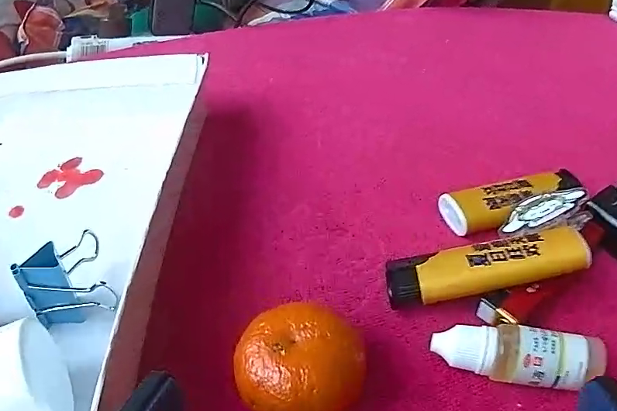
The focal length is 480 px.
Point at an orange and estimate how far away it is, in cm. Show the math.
Pixel: (300, 364)
Edges: (245, 329), (354, 403)
Apparent span = √((354 - 245)² + (403 - 329)²) = 132 px
Actual span ≈ 3.9 cm
Depth = focal length × actual span / apparent span = 480 × 3.9 / 132 = 14.2 cm
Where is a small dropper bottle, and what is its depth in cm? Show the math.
Pixel: (518, 357)
Edges: (513, 384), (521, 325)
Apparent span = √((521 - 513)² + (384 - 325)²) = 60 px
Actual span ≈ 2.0 cm
Depth = focal length × actual span / apparent span = 480 × 2.0 / 60 = 16.0 cm
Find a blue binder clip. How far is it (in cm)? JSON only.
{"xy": [56, 278], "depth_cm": 14.0}
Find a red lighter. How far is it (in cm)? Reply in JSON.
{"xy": [530, 296], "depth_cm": 17.6}
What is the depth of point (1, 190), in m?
0.20
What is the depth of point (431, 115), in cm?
28.9
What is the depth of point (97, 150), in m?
0.23
